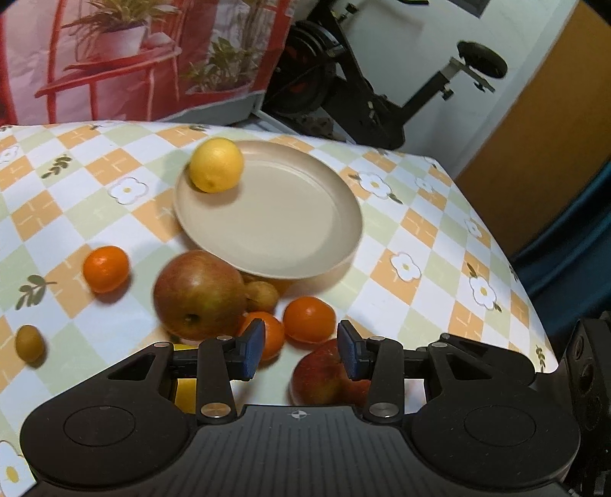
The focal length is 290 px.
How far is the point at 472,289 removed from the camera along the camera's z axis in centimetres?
34.0

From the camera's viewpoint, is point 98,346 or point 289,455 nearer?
point 289,455

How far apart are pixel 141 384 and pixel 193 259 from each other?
0.119 metres

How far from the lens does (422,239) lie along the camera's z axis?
0.364m

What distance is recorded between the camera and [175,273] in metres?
0.169

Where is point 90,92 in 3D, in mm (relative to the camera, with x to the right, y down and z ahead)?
(-557, -443, 502)

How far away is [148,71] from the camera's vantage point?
24.12 inches

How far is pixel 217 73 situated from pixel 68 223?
0.907 meters

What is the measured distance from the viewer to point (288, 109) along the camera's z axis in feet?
4.147

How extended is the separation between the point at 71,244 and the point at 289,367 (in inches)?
9.04

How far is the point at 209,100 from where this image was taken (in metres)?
0.930

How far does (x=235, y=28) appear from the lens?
732mm

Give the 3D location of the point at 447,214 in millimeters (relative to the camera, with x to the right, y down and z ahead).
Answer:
(248, -75, 432)

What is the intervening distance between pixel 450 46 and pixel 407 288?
128.5 centimetres

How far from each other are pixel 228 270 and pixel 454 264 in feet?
1.027

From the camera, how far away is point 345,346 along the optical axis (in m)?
0.125

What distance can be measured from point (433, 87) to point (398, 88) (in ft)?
1.144

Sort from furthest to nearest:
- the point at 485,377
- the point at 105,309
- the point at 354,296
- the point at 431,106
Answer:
the point at 431,106
the point at 354,296
the point at 105,309
the point at 485,377

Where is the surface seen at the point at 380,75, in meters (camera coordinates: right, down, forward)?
(0.397, -0.909, 1.160)

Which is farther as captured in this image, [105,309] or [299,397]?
[105,309]

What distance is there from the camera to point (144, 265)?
22.2 centimetres

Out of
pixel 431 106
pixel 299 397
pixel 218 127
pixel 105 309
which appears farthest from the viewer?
pixel 431 106

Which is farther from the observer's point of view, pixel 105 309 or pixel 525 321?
pixel 525 321
